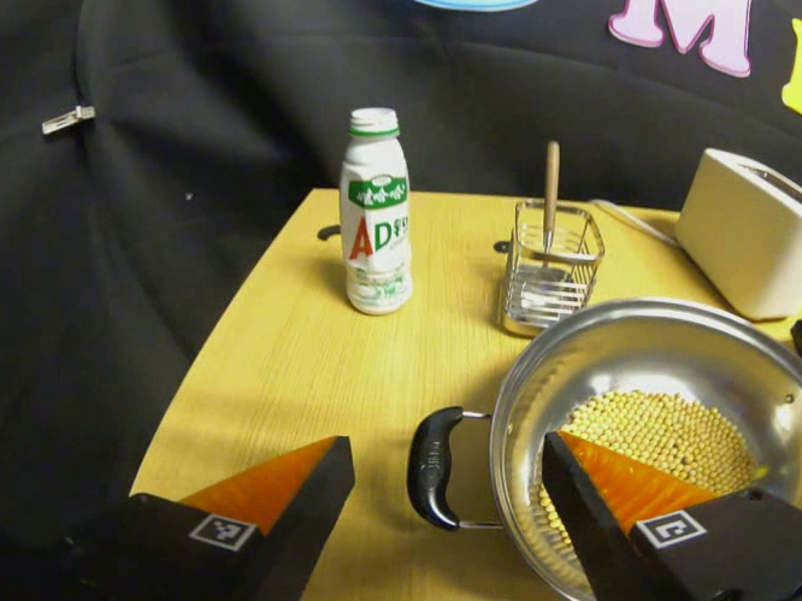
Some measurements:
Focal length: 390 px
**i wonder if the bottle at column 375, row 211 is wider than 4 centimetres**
yes

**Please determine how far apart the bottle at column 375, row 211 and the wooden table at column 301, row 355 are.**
around 14.5 centimetres

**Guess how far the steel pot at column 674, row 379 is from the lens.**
around 27.5 centimetres

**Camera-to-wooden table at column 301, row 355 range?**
around 29.5 centimetres

